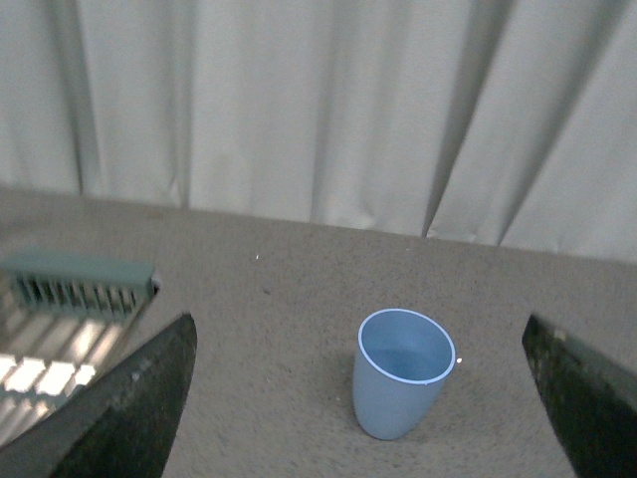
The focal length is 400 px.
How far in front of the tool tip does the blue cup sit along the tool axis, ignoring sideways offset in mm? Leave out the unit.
196
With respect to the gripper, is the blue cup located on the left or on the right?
right
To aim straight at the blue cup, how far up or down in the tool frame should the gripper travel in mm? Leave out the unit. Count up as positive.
-213
